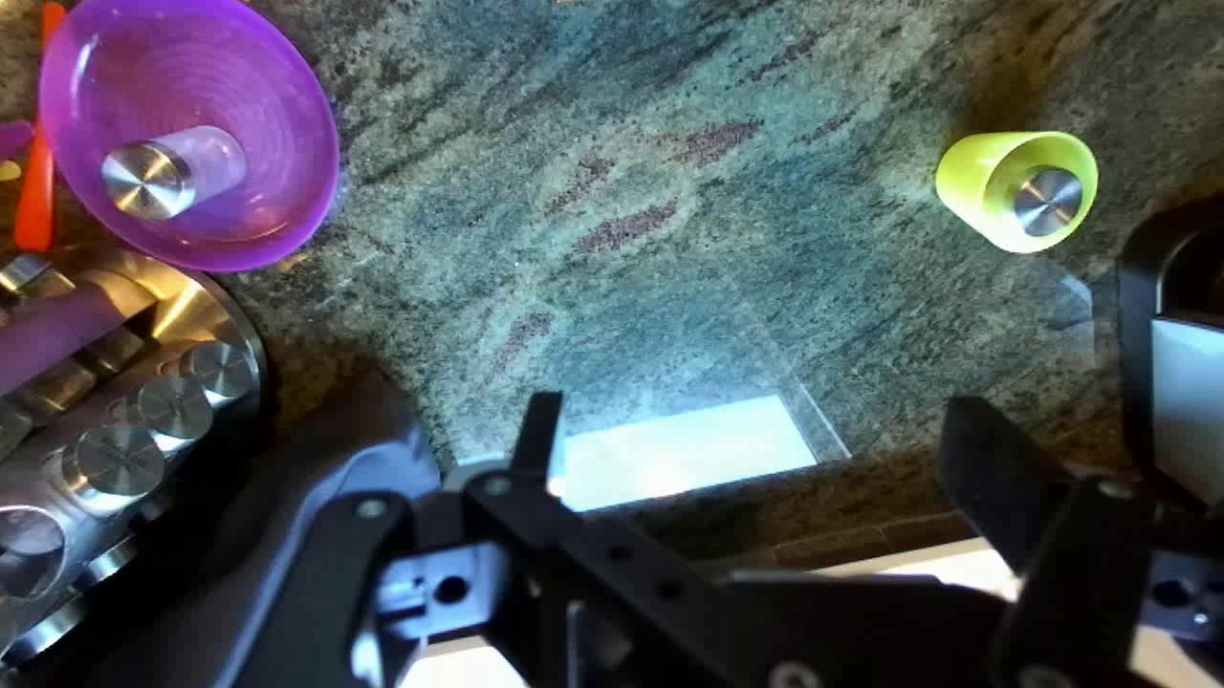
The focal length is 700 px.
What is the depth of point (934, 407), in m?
0.604
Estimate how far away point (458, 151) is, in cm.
49.7
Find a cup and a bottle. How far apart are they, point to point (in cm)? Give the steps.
Cup: at (972, 181), depth ~ 47.0 cm
Bottle: at (1049, 202), depth ~ 43.8 cm
Gap in the image plane ~ 3.8 cm
Depth gap = 47.0 - 43.8 = 3.2 cm
Distance = sqrt(gap in the image plane**2 + depth gap**2) = sqrt(3.8**2 + 3.2**2) = 5.0 cm
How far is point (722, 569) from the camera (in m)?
0.649
